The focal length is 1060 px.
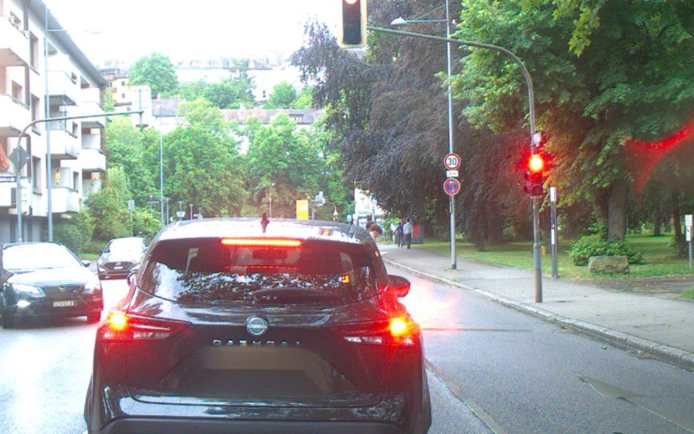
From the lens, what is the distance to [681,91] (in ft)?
104

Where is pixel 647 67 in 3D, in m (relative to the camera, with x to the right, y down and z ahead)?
(9.45, -4.49, 33.81)

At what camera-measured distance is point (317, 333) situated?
5099 millimetres

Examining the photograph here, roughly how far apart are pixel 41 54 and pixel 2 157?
44.7ft

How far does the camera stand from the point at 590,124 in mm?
35670

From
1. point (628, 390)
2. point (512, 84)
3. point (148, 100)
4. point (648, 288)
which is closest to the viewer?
point (628, 390)

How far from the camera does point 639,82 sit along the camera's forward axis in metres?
33.5

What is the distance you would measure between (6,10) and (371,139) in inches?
854

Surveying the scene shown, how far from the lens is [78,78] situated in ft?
209

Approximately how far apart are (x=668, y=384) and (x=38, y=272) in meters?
11.4

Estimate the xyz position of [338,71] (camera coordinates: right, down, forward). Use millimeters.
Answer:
(-505, -8193, 62792)

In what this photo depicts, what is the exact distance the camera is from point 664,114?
32.8 metres

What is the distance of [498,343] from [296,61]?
164ft

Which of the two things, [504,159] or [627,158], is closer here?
[627,158]

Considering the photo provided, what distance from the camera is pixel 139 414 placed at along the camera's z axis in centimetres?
505

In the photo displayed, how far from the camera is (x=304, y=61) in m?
63.5

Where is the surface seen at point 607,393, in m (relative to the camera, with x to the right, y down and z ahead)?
(2.60, 1.68, 10.65)

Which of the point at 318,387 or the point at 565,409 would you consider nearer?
the point at 318,387

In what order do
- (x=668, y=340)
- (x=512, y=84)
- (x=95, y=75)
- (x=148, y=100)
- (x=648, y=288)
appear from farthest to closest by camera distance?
(x=95, y=75) → (x=148, y=100) → (x=512, y=84) → (x=648, y=288) → (x=668, y=340)

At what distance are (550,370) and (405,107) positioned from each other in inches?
1461

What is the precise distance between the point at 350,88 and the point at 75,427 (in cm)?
5647

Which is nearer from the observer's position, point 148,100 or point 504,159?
point 148,100

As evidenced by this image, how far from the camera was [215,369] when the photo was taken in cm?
508
